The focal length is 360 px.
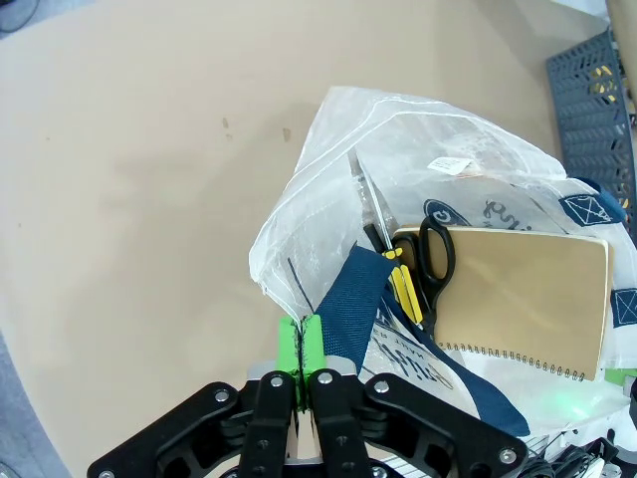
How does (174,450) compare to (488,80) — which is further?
(488,80)

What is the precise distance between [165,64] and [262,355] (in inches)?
12.16

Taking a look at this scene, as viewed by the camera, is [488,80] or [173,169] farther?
[488,80]

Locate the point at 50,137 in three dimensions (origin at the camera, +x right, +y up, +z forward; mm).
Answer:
(-274, 109, 286)

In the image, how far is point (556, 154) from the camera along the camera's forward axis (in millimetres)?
392

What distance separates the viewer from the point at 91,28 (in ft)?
0.903

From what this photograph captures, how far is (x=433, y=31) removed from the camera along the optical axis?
0.342 meters

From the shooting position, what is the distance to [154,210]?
1.048 ft

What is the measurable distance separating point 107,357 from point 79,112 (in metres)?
0.257

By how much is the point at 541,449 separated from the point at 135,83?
0.738 meters

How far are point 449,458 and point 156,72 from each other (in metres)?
0.368

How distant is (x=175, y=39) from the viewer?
297 millimetres

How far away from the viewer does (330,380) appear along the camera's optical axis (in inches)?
4.12

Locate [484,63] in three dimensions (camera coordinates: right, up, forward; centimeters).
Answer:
(19.6, 21.3, 35.8)

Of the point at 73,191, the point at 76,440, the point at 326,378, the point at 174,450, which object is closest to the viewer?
the point at 174,450

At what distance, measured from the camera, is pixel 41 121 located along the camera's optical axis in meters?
0.281

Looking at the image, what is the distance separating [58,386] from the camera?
32.1 centimetres
